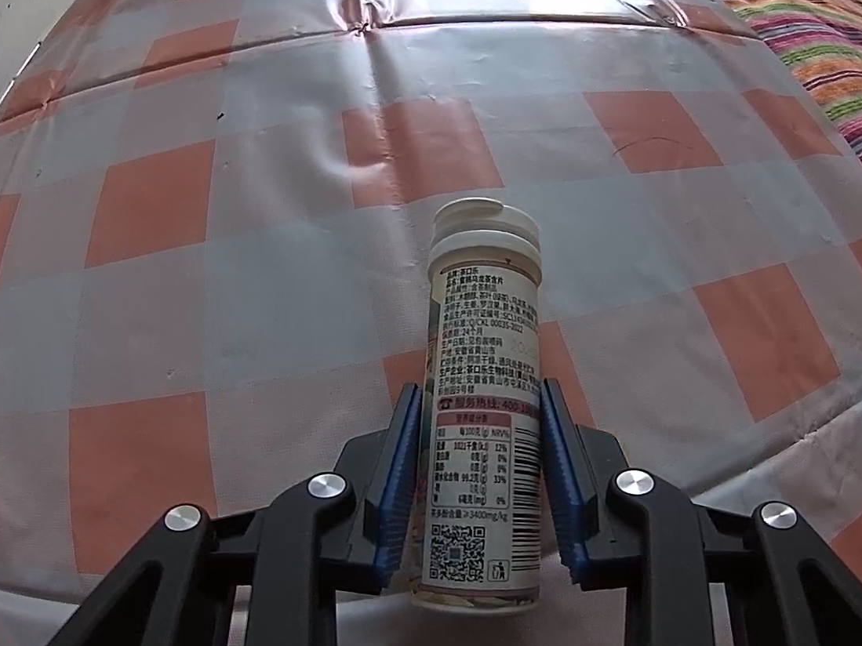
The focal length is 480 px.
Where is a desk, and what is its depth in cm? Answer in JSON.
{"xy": [165, 250], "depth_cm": 14.8}
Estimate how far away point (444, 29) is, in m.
0.235
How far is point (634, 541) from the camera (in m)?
0.068
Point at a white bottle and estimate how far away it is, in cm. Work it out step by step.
Position in the image: (480, 407)
Opposite edges: (422, 404), (539, 407)
Size in the image = √((539 - 422)² + (407 - 404)²) = 117 px
Real size ≈ 2.7 cm
Depth = focal length × real size / size in the image = 480 × 2.7 / 117 = 11.1 cm
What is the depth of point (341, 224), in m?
0.162
